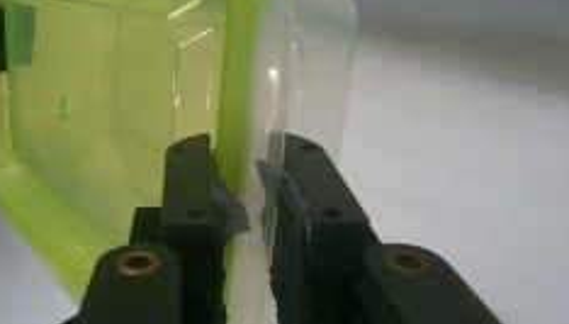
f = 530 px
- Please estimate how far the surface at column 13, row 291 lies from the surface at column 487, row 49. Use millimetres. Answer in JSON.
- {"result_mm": 269}
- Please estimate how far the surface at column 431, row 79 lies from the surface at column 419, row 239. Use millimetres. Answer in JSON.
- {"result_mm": 75}
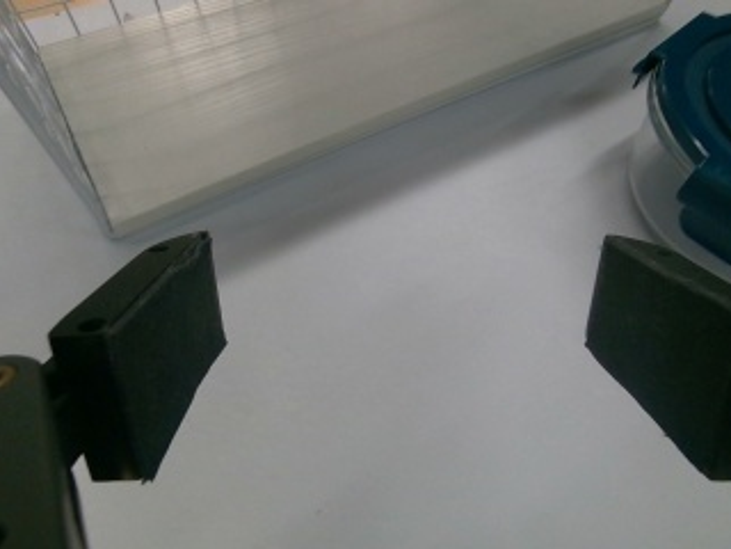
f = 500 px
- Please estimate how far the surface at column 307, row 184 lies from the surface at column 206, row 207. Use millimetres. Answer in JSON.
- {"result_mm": 54}
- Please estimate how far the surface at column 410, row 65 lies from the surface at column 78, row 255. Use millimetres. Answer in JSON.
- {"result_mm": 212}
